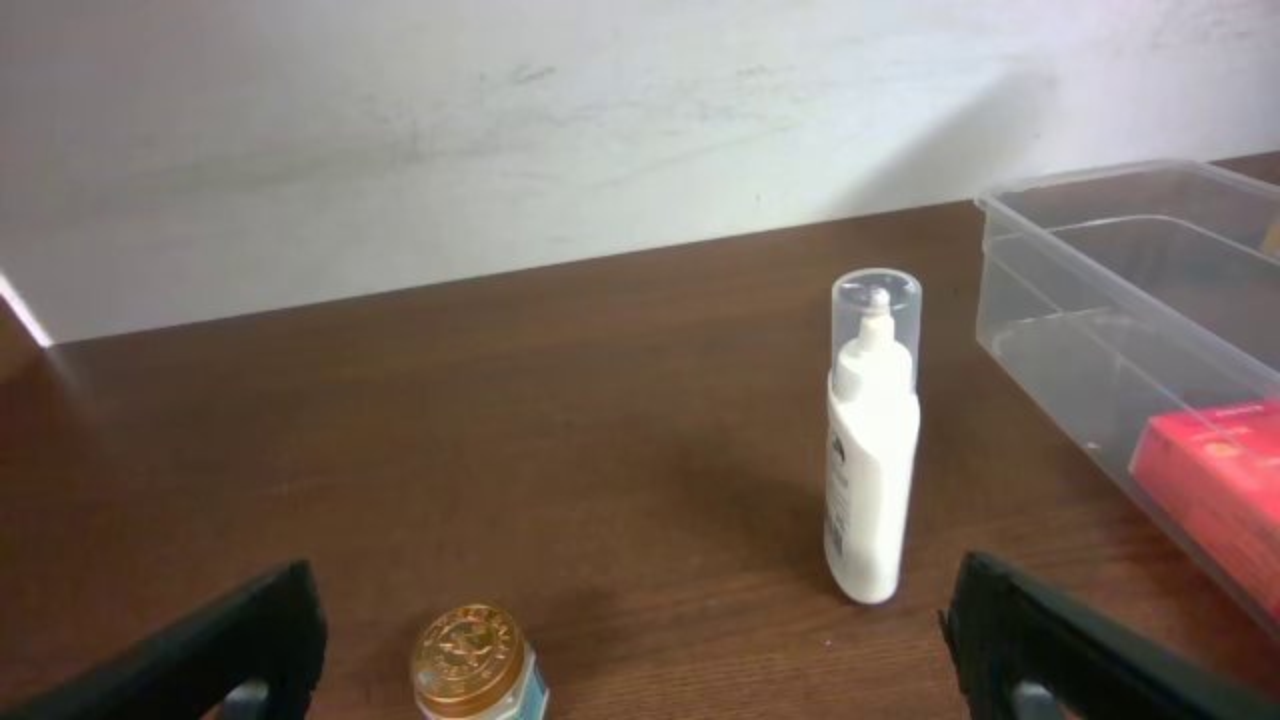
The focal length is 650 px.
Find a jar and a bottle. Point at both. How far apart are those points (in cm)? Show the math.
Jar: pixel (473, 667), depth ≈ 21.9 cm
Bottle: pixel (873, 403), depth ≈ 22.5 cm
Gap in the image plane ≈ 16.4 cm
Depth gap = 22.5 - 21.9 = 0.6 cm
Straight-line distance = √(gap in the image plane² + depth gap²) = √(16.4² + 0.6²) = 16.4 cm
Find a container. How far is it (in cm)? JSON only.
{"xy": [1131, 249], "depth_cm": 40.3}
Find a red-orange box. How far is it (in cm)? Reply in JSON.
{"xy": [1207, 459], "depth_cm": 25.5}
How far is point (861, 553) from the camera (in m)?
0.256
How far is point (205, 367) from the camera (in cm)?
54.7
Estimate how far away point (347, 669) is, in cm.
28.4
